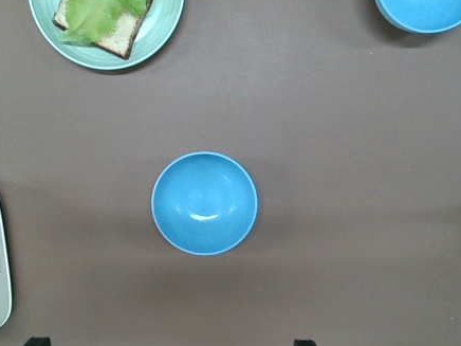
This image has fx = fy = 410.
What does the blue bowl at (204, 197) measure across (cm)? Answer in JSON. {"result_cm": 13.6}
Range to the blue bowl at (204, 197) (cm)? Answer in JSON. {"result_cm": 55.8}
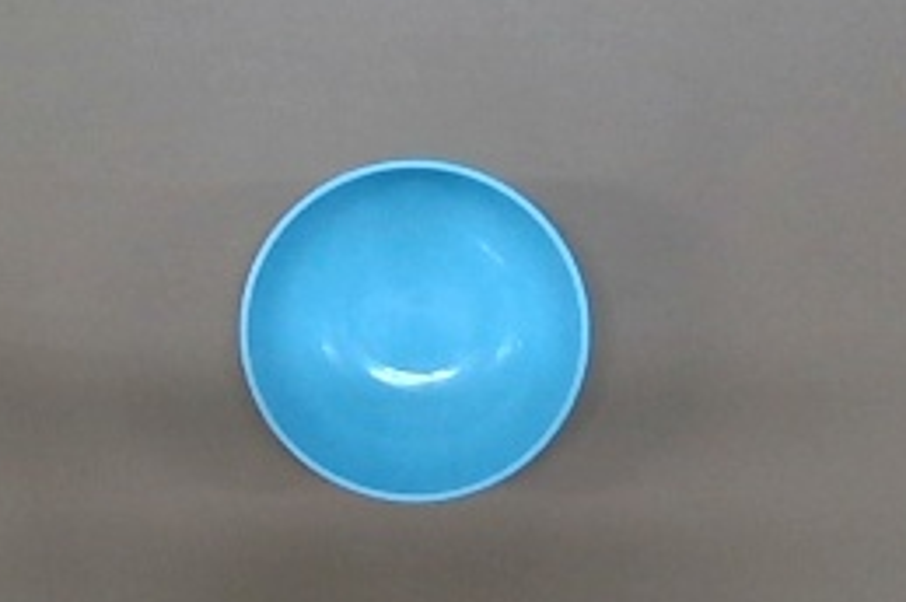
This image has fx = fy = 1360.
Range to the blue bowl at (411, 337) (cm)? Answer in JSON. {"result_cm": 56.2}
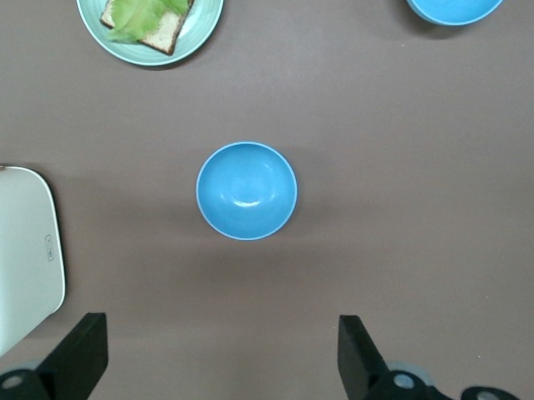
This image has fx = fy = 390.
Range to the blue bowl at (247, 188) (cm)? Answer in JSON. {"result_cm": 56.2}
